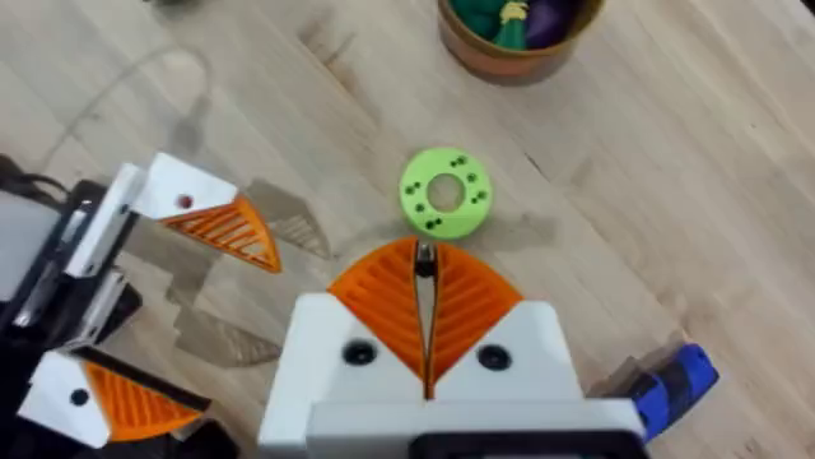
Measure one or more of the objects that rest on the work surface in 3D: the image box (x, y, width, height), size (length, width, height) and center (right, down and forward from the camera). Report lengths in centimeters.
1. green ring: [399, 148, 94, 92], [8.7, 8.5, 2.1], [3.7, -3.5, 45.4] cm

